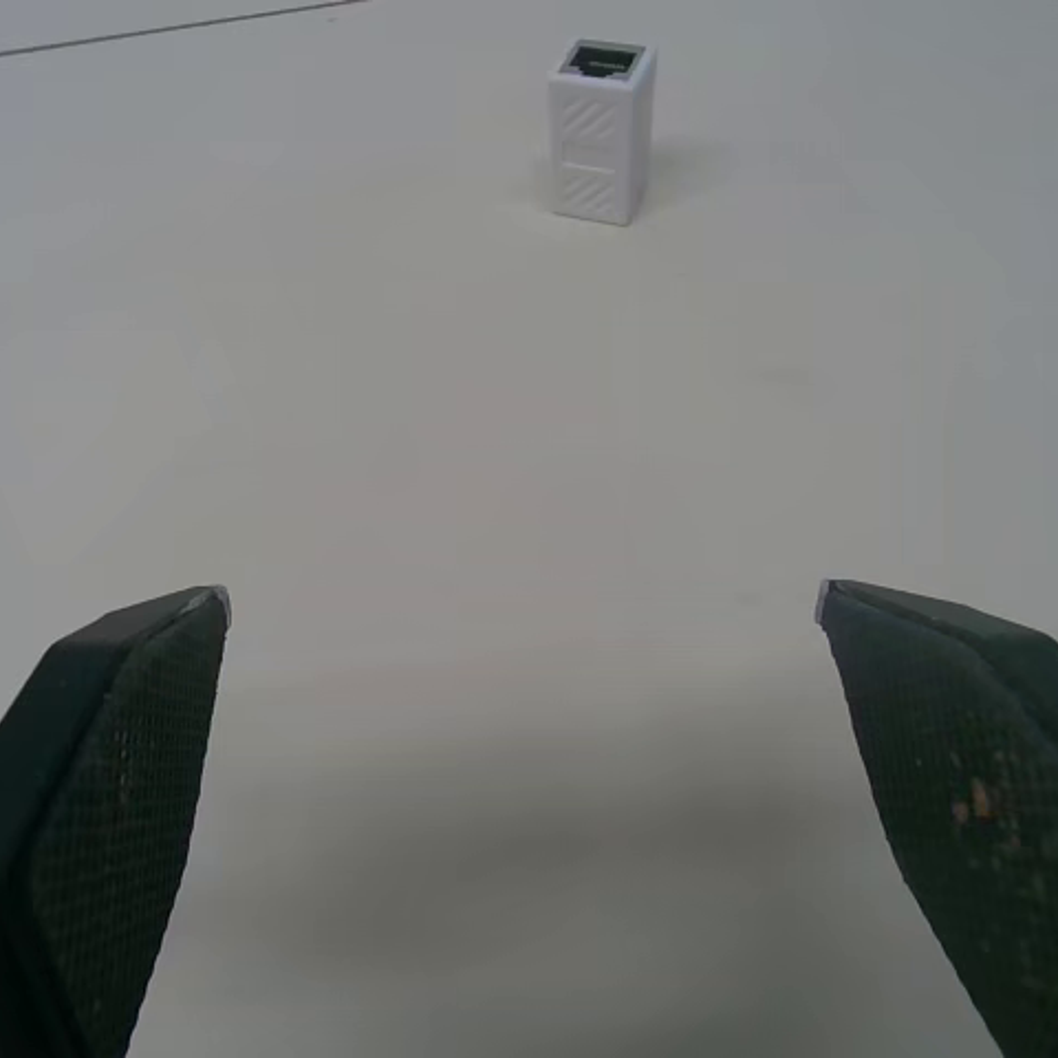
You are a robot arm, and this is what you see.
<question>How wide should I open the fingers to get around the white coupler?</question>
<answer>I'd say 0.023 metres.</answer>
